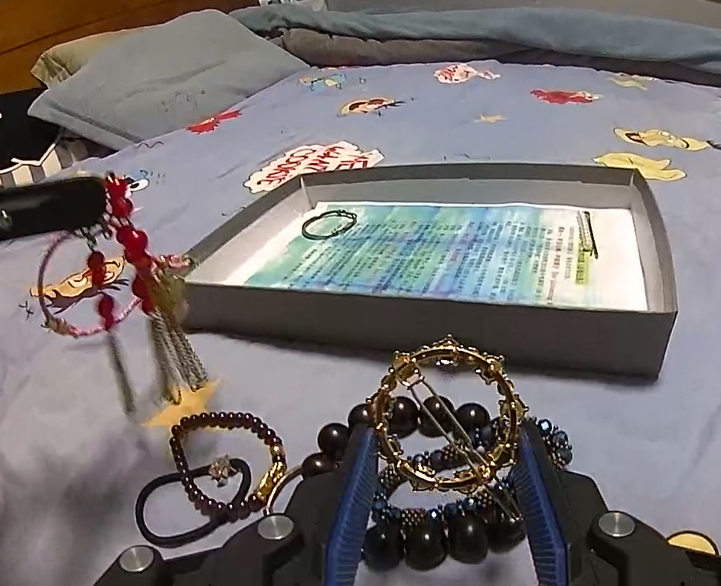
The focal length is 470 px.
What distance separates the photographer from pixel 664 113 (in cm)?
59.3

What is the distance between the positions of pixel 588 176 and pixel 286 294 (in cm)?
24.0

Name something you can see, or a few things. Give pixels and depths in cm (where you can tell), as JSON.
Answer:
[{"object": "grey tray", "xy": [666, 312]}, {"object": "wooden headboard", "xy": [65, 6]}, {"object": "black bead bracelet", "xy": [417, 538]}, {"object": "purple bead bracelet", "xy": [219, 466]}, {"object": "folded blanket", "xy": [524, 37], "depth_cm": 103.0}, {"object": "gold ring brooch", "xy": [451, 412]}]

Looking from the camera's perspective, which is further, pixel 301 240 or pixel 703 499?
pixel 301 240

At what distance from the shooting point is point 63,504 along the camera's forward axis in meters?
0.19

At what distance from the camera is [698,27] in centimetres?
85.6

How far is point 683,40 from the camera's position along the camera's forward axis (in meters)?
0.84

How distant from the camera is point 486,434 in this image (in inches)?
6.51

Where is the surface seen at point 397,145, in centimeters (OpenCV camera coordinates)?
(4.2, -18.2, 56.1)

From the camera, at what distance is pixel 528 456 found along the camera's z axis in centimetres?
9.8

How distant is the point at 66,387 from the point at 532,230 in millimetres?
338

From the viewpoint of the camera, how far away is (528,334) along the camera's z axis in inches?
7.61

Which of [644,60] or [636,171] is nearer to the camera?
[636,171]

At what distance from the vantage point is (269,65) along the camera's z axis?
1180 mm

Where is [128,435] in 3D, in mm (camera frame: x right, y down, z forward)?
(-130, 73, 227)

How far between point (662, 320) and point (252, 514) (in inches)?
7.34

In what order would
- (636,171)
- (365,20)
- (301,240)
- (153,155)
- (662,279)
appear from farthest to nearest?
1. (365,20)
2. (153,155)
3. (301,240)
4. (636,171)
5. (662,279)

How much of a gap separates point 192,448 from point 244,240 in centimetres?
19.4
